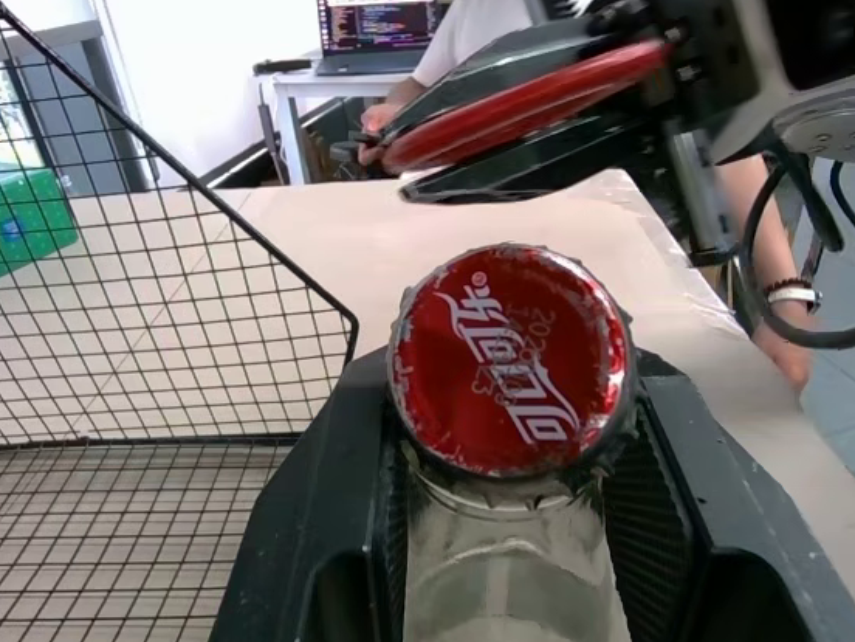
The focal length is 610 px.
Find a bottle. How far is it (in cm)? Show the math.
Position in the image: (511, 363)
Edge pixels: (411, 468), (607, 465)
Size in the image = sqrt((607 - 411)^2 + (468 - 465)^2) = 196 px
Physical size ≈ 2.2 cm
Depth = focal length * physical size / size in the image = 610 * 2.2 / 196 = 6.8 cm
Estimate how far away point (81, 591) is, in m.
0.246
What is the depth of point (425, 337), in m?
0.069
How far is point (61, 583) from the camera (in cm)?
25.0
